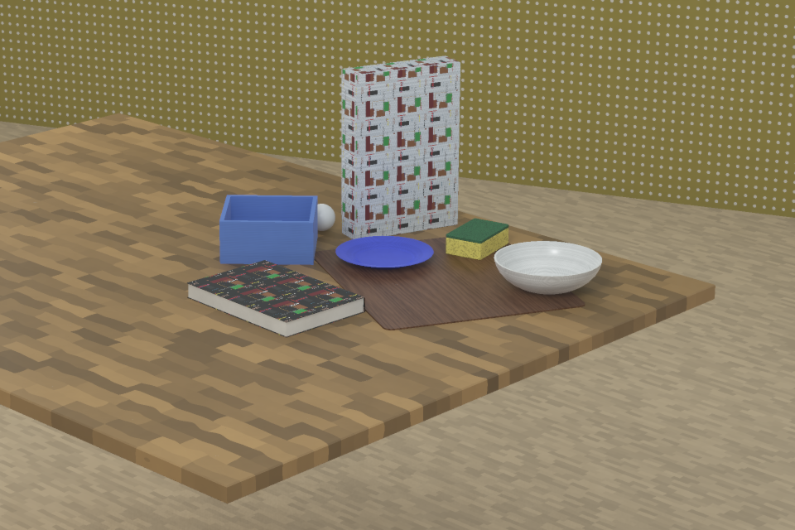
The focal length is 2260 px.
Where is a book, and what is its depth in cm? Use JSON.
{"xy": [276, 298], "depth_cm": 366.5}
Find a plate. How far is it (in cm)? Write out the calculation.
Pixel: (384, 252)
Edges: (336, 252), (432, 252)
Apparent size = 432 - 336 = 96 px
Physical size ≈ 16.7 cm
Distance = focal length × physical size / apparent size = 2260 × 16.7 / 96 = 393.1 cm
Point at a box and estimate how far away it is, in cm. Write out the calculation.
Pixel: (400, 146)
Edges: (401, 61), (401, 233)
Apparent size = 233 - 61 = 172 px
Physical size ≈ 31.3 cm
Distance = focal length × physical size / apparent size = 2260 × 31.3 / 172 = 411.3 cm
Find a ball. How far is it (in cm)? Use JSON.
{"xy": [325, 217], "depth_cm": 405.0}
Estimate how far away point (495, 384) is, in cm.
343.6
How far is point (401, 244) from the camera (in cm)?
397.0
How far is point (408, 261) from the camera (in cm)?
390.5
